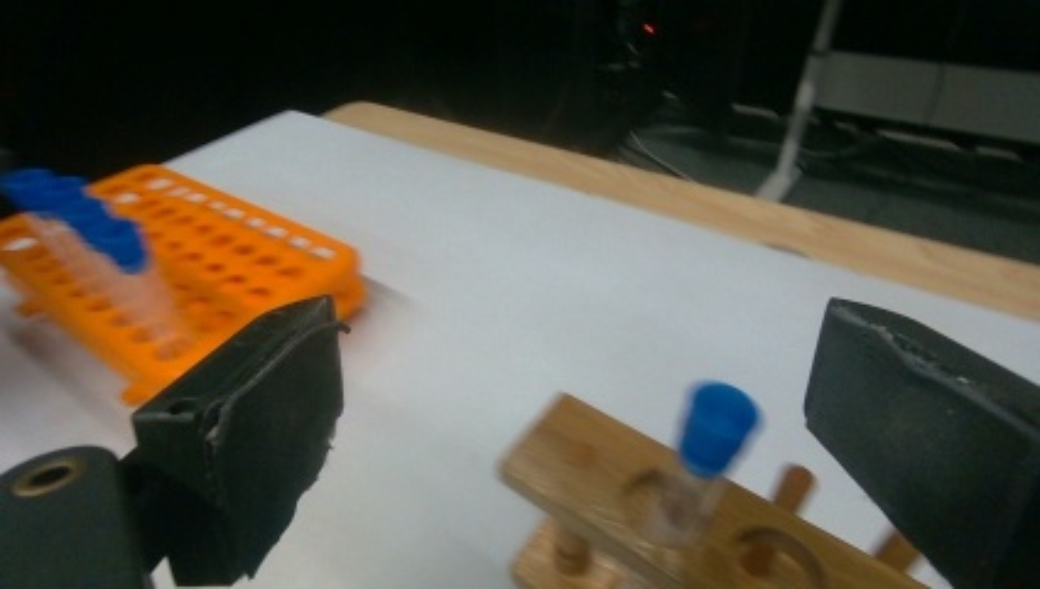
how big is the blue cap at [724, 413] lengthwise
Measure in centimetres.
2.1 cm.

